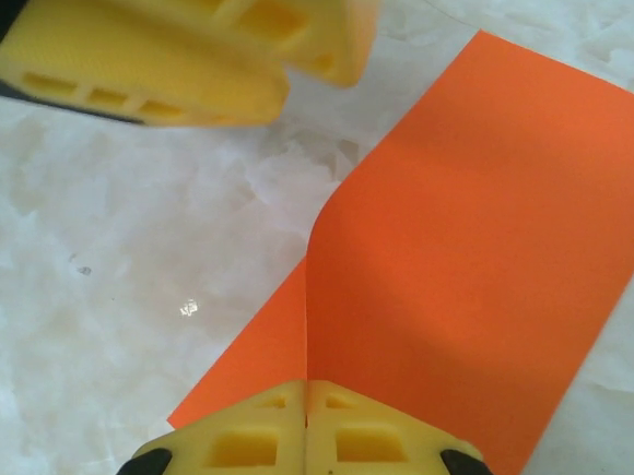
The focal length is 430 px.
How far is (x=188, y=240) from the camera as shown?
0.172 meters

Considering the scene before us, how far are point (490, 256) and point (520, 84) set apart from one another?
8.3 cm

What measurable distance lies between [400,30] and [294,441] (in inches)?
7.94

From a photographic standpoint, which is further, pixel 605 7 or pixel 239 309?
pixel 605 7

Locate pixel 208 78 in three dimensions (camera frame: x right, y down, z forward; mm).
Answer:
(-23, -33, 90)

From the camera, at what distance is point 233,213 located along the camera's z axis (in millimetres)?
176

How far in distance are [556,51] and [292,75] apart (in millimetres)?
120

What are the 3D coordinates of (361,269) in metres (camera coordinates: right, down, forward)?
(0.016, 0.012, 0.158)

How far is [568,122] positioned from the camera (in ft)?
0.568

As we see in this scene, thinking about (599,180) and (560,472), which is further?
(599,180)

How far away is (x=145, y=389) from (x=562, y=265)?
0.495 feet

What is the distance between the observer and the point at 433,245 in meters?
0.158

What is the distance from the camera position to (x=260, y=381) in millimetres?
145

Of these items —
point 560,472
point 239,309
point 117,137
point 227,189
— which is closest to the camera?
point 560,472

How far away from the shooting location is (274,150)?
18.7cm

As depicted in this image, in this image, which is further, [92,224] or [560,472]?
[92,224]

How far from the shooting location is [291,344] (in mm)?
149

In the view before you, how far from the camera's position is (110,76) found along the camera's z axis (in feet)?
0.256

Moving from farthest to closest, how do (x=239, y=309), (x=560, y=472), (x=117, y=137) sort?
1. (x=117, y=137)
2. (x=239, y=309)
3. (x=560, y=472)

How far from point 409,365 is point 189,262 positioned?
0.091 metres

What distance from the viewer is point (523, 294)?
0.480 ft

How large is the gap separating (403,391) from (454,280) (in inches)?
1.66

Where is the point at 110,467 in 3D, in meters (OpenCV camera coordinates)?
(-0.068, 0.076, 0.138)
